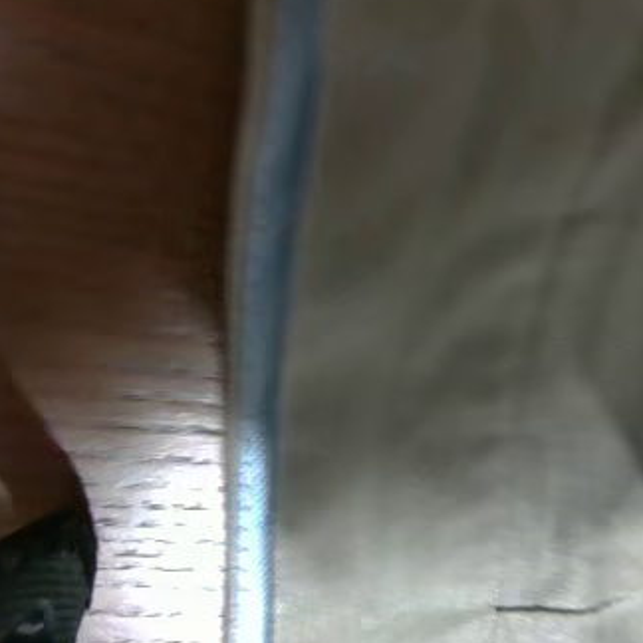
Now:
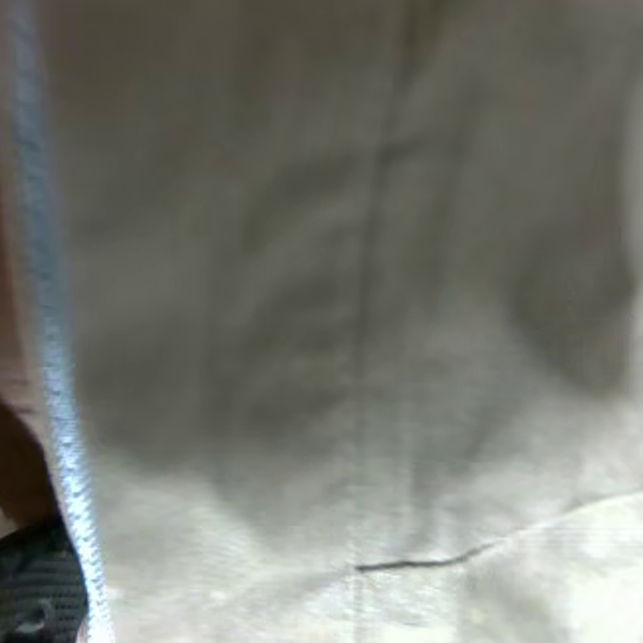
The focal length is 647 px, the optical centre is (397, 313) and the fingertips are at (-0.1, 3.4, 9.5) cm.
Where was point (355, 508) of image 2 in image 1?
[500, 551]
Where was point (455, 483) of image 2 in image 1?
[595, 534]
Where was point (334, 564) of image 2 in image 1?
[475, 602]
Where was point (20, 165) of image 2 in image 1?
[251, 217]
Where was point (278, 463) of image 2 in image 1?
[437, 502]
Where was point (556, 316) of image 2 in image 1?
out of view
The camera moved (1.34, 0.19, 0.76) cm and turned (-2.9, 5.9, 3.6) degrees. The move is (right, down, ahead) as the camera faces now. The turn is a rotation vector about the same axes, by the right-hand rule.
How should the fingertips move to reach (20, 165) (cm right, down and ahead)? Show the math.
Same point in image 1: (251, 217)
Lens distortion: small
Corrected for the turn = (251, 217) rotated by (2.9, -5.9, -3.6) degrees = (170, 192)
Parallax in x = 170 - 20 = 150 px
Pixels from centre = 170 - 397 = -227 px
Depth = (focal length × move right - pixels from centre × move ahead) / parallax = (647 × 1.34 - (-227) × 0.76) / 150 = (866.98 - (-172.52)) / 150 = 1039.5 / 150 = 6.9 cm
Right of the camera = (x - centre x) × depth / focal length = (20 - 397) × 6.9 / 647 = -4.0 cm
Down from the camera = (y - centre y) × depth / focal length = (165 - 313) × 6.9 / 647 = -1.6 cm
Offset = (right, down, depth) - fingertips = (-4.0, -1.6, 6.9) - (-0.1, 3.4, 9.5) = (-3.9, -5.0, -2.6) cm
If I closed now, would that point be between the fingertips? no
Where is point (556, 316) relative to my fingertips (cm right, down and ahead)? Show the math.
Same point in image 1: out of view, so can't triangulate
Depth ≈ 10.6 cm
Right of the camera = (x - centre x) × depth / focal length = (556 - 397) × 10.6 / 647 = 2.6 cm
Down from the camera = (y - centre y) × depth / focal length = (316 - 313) × 10.6 / 647 = 0.0 cm
Offset = (right, down, depth) - fingertips = (2.6, 0.0, 10.6) - (-0.1, 3.4, 9.5) = (2.7, -3.4, 1.1) cm
If I closed now, would that point be between the fingertips? no
